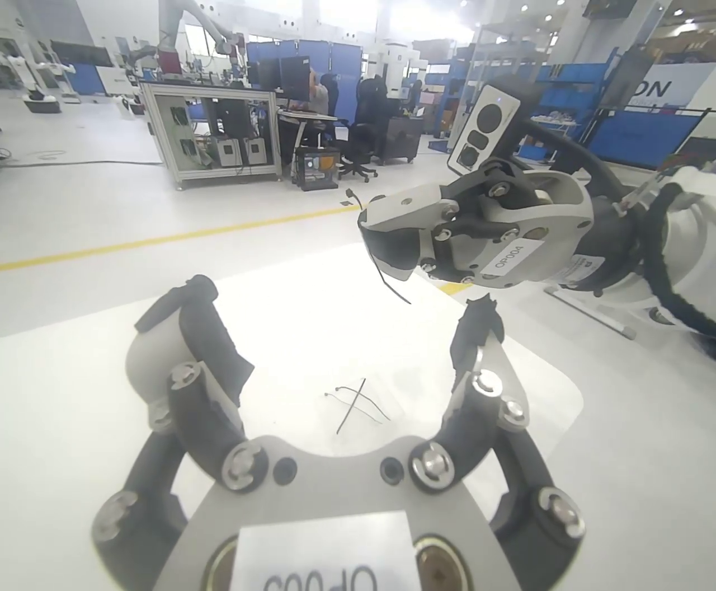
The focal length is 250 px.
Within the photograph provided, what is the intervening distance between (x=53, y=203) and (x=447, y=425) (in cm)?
359.4

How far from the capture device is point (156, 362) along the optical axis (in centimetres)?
7.5

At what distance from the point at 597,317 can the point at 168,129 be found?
3.842 meters

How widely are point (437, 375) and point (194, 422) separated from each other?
0.406 metres

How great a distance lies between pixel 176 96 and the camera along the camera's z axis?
2388 millimetres

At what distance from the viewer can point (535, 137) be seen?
7.22 inches

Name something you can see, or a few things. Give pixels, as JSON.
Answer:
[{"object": "zip tie", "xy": [399, 295]}]

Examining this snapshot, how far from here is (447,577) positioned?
47mm

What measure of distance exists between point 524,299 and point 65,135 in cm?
645.7

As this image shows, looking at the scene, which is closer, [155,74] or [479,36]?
[155,74]

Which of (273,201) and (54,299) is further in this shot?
(273,201)

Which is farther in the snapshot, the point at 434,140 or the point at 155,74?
the point at 434,140

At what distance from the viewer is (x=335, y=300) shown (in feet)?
1.748

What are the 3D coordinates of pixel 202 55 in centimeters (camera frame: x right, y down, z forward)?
(-161.9, -272.4, 285.4)

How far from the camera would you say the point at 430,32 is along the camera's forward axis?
188.54 inches

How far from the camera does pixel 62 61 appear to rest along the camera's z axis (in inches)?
180.53

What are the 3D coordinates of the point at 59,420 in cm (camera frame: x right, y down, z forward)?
(-36.4, 16.2, 31.9)

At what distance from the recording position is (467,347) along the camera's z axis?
99 mm
